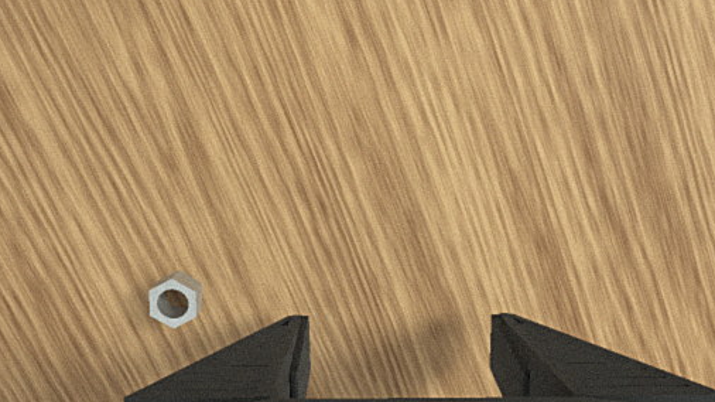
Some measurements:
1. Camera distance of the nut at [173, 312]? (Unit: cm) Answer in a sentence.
The nut at [173, 312] is at a depth of 16.0 centimeters.
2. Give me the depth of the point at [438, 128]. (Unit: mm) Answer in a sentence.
The distance from the camera to the point at [438, 128] is 151 millimeters.
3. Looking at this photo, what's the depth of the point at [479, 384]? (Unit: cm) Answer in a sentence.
The estimated depth of the point at [479, 384] from the camera is 17.1 centimeters.
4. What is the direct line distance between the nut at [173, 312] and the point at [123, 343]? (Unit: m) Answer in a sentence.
The vector from the nut at [173, 312] to the point at [123, 343] has a length of 0.020 meters.
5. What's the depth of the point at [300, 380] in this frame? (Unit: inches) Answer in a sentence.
Looking through the camera, the point at [300, 380] is about 5.2 inches away.
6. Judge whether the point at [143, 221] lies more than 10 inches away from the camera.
No
